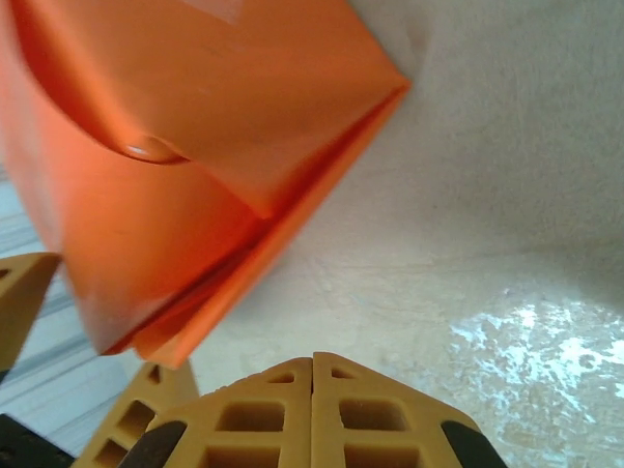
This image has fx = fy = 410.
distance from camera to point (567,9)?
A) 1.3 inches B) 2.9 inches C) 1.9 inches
B)
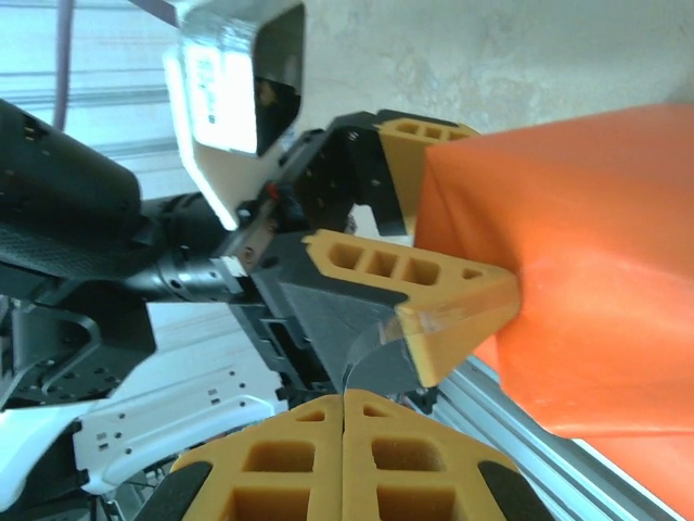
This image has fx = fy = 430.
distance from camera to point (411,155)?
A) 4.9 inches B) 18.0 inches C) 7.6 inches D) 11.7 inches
C)
